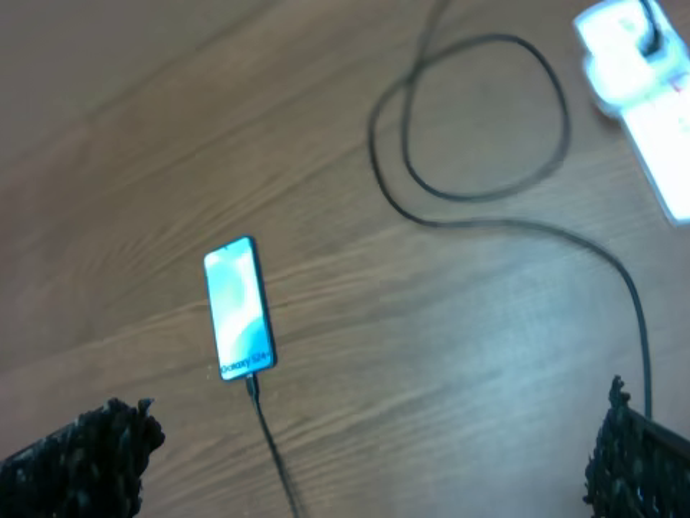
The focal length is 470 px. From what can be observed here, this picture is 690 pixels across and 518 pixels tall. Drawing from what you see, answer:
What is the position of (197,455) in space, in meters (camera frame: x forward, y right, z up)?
(0.547, -0.168, -0.226)

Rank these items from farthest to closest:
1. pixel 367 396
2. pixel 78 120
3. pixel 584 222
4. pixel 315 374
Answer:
pixel 78 120 → pixel 315 374 → pixel 367 396 → pixel 584 222

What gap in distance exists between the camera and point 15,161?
864mm

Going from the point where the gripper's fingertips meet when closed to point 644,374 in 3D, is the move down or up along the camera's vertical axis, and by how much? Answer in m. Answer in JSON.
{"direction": "down", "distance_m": 0.059}

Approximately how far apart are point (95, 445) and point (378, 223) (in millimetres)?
428

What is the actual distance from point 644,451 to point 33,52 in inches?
32.34

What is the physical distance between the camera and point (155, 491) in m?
0.56

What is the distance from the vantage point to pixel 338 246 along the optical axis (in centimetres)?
51.3

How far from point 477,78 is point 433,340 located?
0.27 metres

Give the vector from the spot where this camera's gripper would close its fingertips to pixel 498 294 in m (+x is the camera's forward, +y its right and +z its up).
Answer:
(0.329, 0.136, 0.002)

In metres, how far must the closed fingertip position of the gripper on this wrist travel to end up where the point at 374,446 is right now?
0.39

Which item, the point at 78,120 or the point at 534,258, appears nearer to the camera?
the point at 534,258

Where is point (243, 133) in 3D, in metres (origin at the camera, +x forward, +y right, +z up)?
(0.615, -0.130, 0.163)

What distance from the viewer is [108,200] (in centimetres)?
71.6

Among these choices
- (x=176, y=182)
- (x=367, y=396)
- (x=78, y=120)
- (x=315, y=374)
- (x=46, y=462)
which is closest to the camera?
(x=46, y=462)

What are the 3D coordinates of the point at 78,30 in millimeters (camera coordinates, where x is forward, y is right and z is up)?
(643, -356, 306)

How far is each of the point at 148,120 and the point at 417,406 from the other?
1.870 ft

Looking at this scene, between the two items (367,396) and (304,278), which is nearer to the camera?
(367,396)

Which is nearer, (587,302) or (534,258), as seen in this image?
(587,302)

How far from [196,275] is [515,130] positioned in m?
0.41

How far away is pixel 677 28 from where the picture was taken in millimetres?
393

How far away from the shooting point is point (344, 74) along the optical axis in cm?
55.7

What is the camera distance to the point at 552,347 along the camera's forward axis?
393 millimetres

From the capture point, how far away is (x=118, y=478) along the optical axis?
87mm

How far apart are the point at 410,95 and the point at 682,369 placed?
0.37 metres

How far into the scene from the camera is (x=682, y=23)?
1.286 ft

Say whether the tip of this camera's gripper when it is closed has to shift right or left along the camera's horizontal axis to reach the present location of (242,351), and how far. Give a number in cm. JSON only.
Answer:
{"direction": "left", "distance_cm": 12.2}
